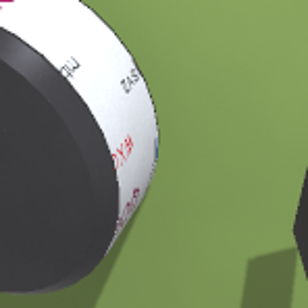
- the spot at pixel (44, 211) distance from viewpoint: 18.9 cm
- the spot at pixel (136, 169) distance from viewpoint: 19.2 cm
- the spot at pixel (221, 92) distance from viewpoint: 19.5 cm
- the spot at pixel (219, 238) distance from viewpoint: 22.1 cm
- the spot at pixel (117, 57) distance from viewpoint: 18.9 cm
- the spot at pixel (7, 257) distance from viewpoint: 20.3 cm
